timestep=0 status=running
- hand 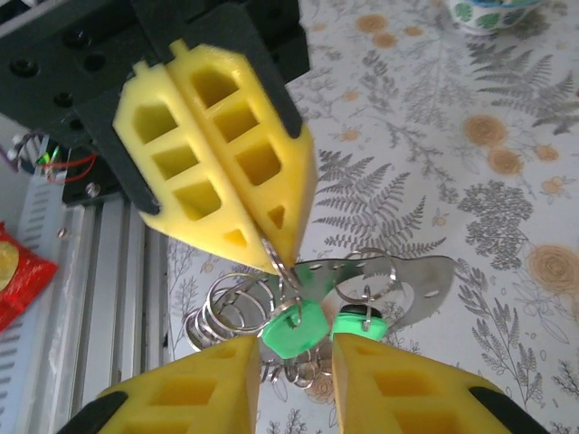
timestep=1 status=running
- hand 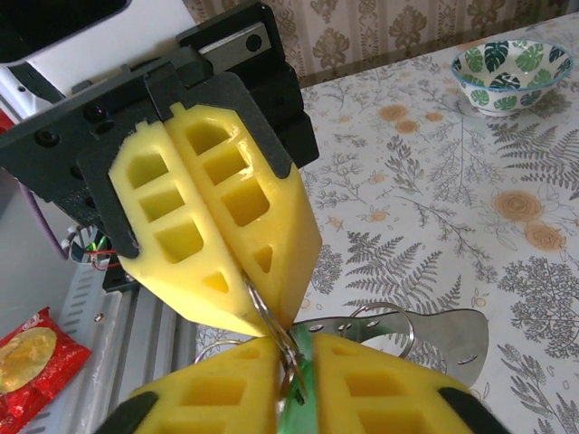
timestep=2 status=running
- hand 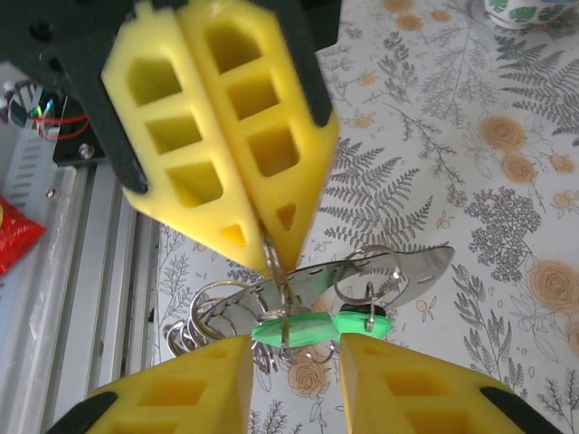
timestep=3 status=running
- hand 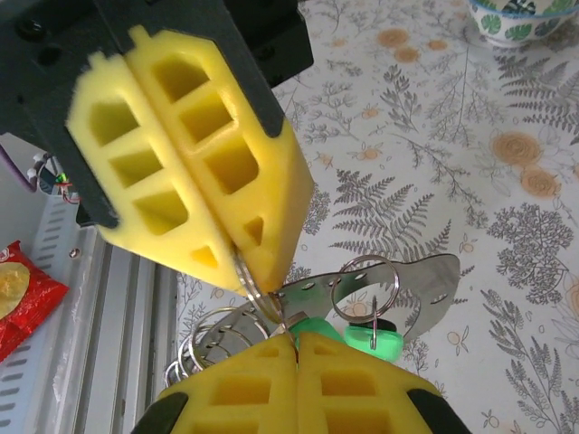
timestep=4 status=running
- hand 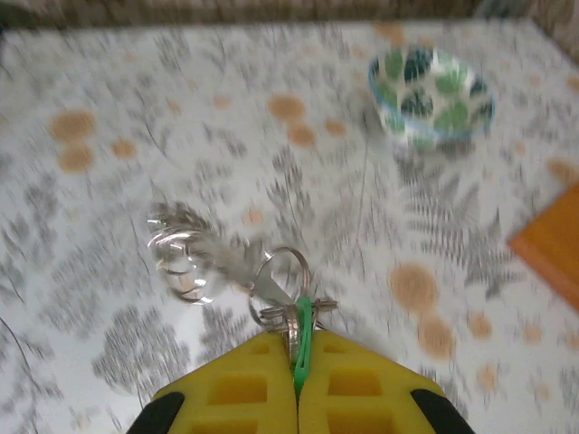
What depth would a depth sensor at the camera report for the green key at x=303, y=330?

Roughly 8.7 centimeters from the viewpoint.

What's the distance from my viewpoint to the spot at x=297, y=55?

41.8 centimeters.

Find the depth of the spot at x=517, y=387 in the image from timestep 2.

Close to 23.7 centimeters.

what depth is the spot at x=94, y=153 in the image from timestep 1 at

Roughly 10.2 centimeters.

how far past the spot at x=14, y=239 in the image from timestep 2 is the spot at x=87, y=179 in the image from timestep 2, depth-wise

The spot at x=87, y=179 in the image from timestep 2 is 4.5 centimeters farther back.

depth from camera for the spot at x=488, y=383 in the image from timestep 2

That's 6.4 centimeters.

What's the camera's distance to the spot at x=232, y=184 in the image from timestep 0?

Somewhere near 9.4 centimeters.

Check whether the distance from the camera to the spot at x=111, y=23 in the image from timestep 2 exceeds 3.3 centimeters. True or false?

true

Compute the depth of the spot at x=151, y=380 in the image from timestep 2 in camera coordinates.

6.8 centimeters from the camera.

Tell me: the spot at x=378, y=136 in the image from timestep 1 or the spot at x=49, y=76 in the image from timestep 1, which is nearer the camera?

The spot at x=49, y=76 in the image from timestep 1 is closer to the camera.

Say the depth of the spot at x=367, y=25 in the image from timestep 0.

Maybe 45.3 centimeters.

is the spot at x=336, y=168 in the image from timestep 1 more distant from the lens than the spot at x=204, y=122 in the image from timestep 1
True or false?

true

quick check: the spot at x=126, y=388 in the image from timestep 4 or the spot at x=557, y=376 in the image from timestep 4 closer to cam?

The spot at x=126, y=388 in the image from timestep 4 is the nearer one.

